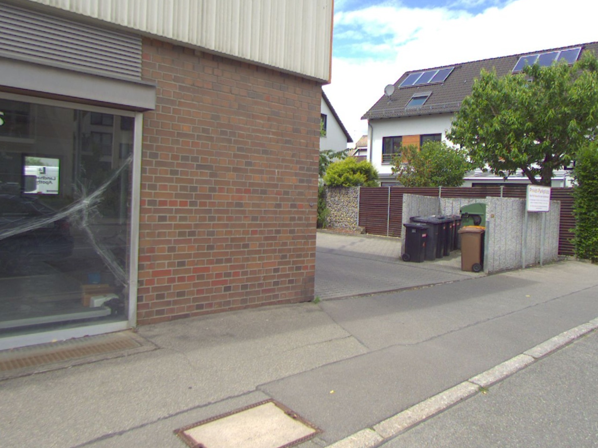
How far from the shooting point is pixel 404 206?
461 inches

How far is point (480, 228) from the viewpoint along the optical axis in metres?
10.1

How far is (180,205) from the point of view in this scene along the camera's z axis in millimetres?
5209

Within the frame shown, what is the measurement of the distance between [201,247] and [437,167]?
717 inches

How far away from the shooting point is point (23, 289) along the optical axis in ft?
20.1

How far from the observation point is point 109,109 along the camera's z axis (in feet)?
15.2

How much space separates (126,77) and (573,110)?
13.6 metres

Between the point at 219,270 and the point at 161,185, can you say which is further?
the point at 219,270

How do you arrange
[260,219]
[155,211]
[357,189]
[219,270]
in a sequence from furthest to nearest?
1. [357,189]
2. [260,219]
3. [219,270]
4. [155,211]

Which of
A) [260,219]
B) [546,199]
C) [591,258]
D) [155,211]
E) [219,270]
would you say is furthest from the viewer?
[591,258]

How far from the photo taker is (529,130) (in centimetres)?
1386

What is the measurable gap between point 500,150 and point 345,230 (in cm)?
681

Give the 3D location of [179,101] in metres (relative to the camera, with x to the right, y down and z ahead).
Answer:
(-1.34, -1.32, 5.12)

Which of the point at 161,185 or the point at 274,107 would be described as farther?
the point at 274,107

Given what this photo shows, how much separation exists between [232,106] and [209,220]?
1350 mm

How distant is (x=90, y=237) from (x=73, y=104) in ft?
4.13

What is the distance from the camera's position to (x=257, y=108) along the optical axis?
5.79 m

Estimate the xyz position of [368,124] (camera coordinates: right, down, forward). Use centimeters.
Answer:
(459, -634, 3076)

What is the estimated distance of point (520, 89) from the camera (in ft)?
44.6

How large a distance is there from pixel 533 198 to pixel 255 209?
7.84 metres

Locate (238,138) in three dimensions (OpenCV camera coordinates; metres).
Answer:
(-0.74, -1.01, 5.65)

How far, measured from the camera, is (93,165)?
4.52 metres

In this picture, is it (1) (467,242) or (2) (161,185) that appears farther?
(1) (467,242)
